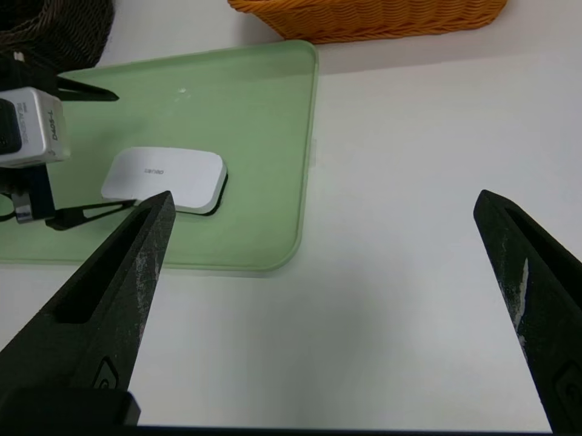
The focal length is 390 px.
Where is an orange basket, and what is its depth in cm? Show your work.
Location: (322, 22)
Opposite edges: (264, 21), (491, 21)
Span in the image = 491 - 264 = 227 px
True span ≈ 22.5 cm
Distance = focal length · true span / span in the image = 390 · 22.5 / 227 = 38.7 cm
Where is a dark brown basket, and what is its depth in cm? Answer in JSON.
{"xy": [58, 38], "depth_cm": 46.2}
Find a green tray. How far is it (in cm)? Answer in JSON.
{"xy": [220, 102], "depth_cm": 44.1}
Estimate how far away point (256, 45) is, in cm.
46.9
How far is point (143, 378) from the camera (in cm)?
33.4
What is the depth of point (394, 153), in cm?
36.1
